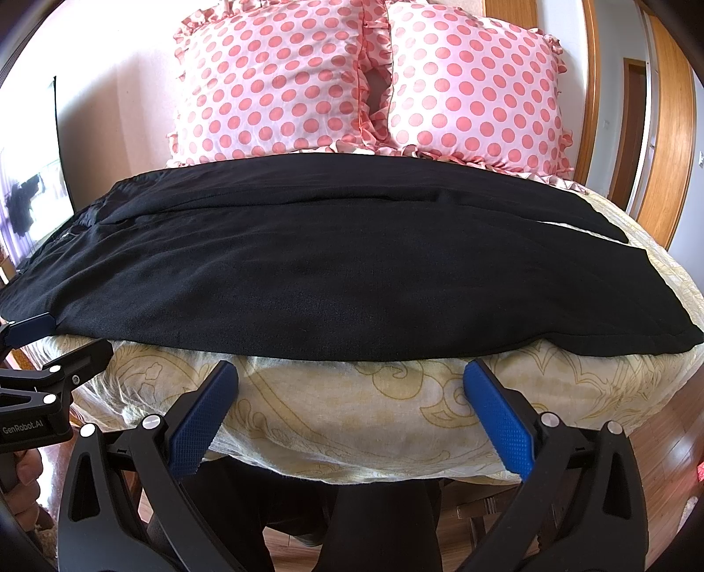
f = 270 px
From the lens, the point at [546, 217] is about 25 centimetres away.
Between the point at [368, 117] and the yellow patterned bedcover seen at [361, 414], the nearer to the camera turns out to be the yellow patterned bedcover seen at [361, 414].
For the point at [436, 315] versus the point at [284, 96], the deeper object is the point at [284, 96].
